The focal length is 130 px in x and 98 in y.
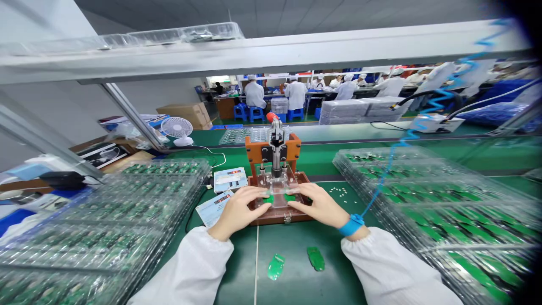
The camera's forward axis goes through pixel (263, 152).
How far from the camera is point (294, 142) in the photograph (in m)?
0.296

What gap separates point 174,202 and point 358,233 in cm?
46.2

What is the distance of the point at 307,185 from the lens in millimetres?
342

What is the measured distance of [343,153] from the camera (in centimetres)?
54.4

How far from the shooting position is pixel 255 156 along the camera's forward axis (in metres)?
0.307

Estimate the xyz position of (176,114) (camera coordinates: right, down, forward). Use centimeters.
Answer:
(-117.8, -68.7, 180.1)

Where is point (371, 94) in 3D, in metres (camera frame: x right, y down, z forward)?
(2.441, -1.747, 2.983)

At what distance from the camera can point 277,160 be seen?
0.896 ft

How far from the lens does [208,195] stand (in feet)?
1.553

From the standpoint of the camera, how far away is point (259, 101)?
320.5 cm

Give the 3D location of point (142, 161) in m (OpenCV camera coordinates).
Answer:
(-0.531, 0.054, 0.584)

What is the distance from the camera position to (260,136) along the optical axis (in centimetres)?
94.1

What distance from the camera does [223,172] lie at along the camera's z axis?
20.52 inches
